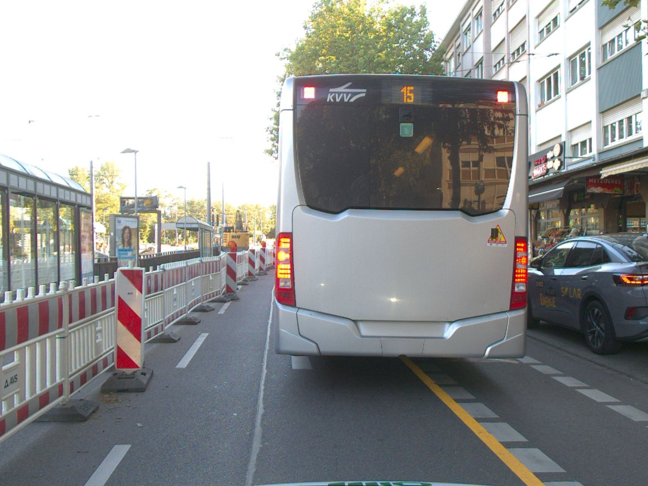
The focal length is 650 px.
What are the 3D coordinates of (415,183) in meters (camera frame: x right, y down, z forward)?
(0.89, -0.55, 6.33)

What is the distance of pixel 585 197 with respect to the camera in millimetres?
24311

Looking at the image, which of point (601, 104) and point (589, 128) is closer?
point (601, 104)

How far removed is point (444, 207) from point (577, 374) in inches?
116

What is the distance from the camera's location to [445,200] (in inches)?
248

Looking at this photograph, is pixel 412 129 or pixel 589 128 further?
pixel 589 128

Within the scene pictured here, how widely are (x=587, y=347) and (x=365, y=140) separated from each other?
5245 millimetres

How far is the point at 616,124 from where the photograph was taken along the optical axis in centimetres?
2159

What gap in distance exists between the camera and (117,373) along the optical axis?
683 cm

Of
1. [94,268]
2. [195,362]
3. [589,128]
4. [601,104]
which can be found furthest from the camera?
[589,128]

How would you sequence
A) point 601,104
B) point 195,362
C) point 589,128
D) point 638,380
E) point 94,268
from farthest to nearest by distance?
point 589,128, point 601,104, point 94,268, point 195,362, point 638,380

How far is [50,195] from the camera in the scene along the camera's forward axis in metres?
13.5

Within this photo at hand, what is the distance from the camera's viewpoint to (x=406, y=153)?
6243 mm

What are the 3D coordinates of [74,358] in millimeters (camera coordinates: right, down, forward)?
(-2491, 1103, 6634)

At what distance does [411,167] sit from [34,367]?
363 centimetres

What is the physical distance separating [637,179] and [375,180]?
17048 millimetres

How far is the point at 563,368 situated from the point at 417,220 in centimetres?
325

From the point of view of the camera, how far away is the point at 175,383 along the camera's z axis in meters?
6.95

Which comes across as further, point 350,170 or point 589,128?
point 589,128

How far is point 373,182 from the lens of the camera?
626 cm

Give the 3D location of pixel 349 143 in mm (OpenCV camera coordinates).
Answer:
(248, -910, 6248)

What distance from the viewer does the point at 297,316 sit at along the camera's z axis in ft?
20.5

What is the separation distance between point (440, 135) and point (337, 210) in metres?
1.20
